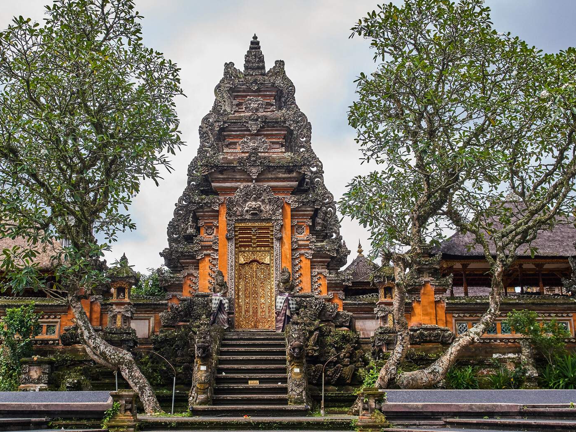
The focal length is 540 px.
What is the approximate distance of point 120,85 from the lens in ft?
34.8

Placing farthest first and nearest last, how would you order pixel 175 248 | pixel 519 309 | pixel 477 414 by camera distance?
pixel 175 248 > pixel 519 309 > pixel 477 414

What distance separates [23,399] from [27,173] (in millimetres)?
4167

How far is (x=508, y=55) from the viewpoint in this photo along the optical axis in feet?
37.0

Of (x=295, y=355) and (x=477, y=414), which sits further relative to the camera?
(x=295, y=355)

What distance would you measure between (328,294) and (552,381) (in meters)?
5.81

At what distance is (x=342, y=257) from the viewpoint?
1537 cm

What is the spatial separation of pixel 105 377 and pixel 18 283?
295cm

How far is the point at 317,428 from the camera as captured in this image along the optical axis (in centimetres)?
870

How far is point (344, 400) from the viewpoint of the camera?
35.9ft

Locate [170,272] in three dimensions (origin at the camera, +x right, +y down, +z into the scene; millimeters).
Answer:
(-3471, 1657, 15728)

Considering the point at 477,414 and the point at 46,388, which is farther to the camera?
the point at 46,388

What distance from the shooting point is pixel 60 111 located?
34.4 ft

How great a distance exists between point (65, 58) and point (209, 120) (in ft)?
23.3

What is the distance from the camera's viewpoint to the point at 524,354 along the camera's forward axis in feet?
39.1

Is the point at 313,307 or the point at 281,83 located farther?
the point at 281,83

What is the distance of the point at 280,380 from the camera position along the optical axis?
11.0 m

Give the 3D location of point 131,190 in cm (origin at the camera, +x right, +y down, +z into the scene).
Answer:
(-323, -53, 1101)

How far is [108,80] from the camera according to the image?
1055 cm

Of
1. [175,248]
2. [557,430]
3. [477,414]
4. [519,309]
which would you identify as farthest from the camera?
[175,248]

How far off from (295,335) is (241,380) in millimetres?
1481

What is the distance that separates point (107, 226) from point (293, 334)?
462 cm

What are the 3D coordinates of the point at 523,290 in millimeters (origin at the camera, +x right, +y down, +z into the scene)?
(9903, 3137, 23411)
